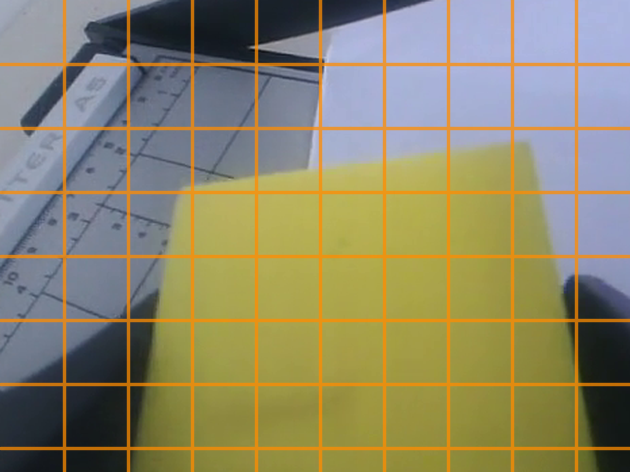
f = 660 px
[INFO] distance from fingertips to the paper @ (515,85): 0.100 meters
